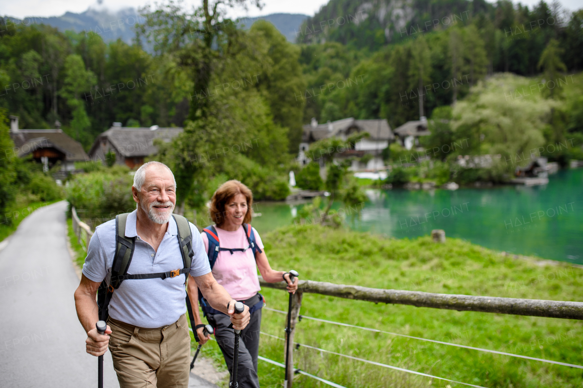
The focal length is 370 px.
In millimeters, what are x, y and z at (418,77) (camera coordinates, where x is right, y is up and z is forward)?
(23803, 21880, 70312)

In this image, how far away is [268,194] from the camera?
3341 centimetres

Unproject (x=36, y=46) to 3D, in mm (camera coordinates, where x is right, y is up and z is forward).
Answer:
(-38766, 22519, 57000)

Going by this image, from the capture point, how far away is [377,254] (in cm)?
1342

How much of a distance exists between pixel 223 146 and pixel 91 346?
1474cm

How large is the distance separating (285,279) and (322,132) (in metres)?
60.1

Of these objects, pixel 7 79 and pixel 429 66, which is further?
pixel 429 66

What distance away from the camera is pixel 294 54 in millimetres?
40094

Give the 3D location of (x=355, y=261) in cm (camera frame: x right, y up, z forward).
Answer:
(218, -229, 1270)

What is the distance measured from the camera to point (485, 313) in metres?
7.71

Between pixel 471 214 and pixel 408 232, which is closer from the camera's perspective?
pixel 408 232

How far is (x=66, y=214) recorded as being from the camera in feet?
60.9

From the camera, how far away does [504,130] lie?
127ft

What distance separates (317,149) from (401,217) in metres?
9.80

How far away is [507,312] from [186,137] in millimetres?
14319

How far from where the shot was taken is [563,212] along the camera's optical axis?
24.0 m

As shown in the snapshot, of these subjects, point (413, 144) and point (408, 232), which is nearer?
point (408, 232)

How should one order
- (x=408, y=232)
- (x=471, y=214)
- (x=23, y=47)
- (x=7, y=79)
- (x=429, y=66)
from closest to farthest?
(x=7, y=79), (x=408, y=232), (x=471, y=214), (x=23, y=47), (x=429, y=66)

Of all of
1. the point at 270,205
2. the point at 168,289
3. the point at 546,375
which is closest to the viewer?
the point at 168,289

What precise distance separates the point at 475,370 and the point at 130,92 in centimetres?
7016

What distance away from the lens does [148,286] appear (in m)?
2.17

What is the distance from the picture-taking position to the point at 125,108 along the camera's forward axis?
64.5 metres

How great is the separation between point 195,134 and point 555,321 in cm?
1307
